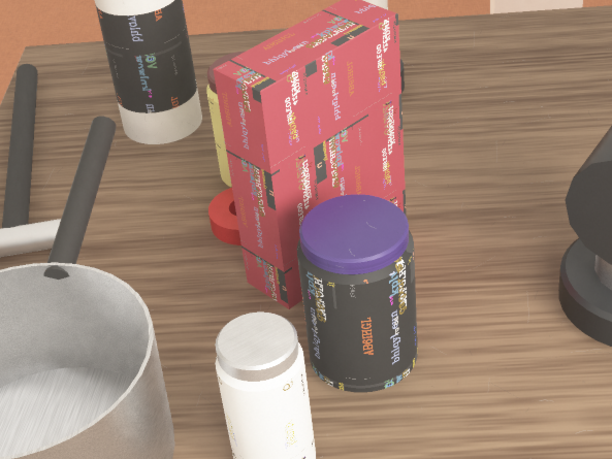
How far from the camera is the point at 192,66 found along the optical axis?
1.19 metres

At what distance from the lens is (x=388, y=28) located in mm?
914

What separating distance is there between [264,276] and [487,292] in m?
0.20

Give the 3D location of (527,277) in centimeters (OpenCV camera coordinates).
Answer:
(19.6, 4.3, 98.2)

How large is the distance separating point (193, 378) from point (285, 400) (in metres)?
0.18

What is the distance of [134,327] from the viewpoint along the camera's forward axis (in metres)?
0.87

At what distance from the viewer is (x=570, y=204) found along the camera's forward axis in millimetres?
858

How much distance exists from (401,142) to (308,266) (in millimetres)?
211

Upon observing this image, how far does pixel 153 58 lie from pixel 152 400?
45.7cm

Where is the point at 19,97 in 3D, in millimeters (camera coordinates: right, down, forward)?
(-324, -149, 1256)

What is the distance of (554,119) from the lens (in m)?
1.17

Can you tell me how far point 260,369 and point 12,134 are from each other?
0.57 meters

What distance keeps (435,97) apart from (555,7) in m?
1.41

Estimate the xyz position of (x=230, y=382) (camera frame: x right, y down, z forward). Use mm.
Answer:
(-51, 104, 757)

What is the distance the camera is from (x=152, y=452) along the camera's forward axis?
809mm

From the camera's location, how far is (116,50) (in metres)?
1.14

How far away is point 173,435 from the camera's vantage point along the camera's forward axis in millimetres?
870

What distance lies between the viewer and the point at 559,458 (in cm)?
82.4
